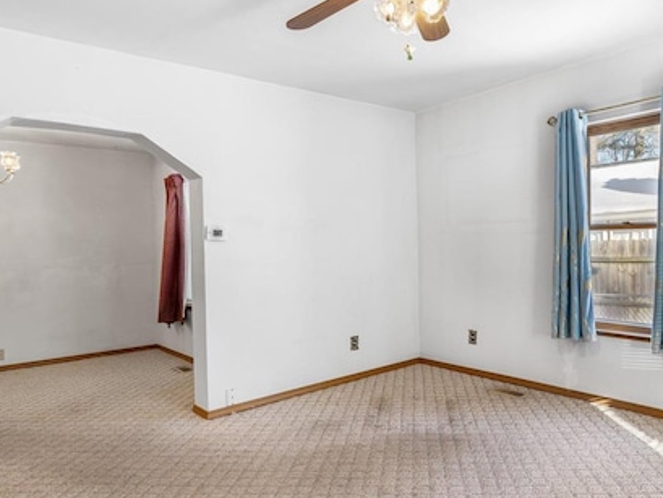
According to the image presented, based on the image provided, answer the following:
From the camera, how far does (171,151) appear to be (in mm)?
3650

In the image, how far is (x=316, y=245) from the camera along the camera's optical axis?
4.40 meters

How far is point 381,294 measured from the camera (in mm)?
4830

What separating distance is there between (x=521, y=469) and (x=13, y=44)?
377 cm

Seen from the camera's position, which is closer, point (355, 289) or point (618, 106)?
point (618, 106)

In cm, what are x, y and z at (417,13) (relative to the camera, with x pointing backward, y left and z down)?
(-200, -35, -94)

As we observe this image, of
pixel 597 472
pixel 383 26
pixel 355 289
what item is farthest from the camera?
pixel 355 289

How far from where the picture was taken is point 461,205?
15.1ft

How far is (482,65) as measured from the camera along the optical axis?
3696 mm

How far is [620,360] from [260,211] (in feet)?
9.66

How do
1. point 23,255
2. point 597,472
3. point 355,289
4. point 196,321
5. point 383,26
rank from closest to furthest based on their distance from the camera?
point 597,472
point 383,26
point 196,321
point 355,289
point 23,255

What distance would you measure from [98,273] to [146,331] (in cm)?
93

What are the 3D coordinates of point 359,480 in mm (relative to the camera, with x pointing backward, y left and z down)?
(-2644, -154, 1227)

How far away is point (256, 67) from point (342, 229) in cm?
155

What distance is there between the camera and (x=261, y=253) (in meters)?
4.08

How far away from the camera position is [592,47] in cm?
333

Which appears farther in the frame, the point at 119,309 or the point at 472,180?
the point at 119,309

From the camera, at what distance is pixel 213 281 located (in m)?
3.84

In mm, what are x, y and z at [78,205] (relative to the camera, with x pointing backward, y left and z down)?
(-6282, 2956, -515)

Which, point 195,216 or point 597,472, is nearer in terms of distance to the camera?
point 597,472

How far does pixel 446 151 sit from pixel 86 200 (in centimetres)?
432

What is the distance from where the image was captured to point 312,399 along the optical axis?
407 centimetres

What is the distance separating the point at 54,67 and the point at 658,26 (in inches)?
147
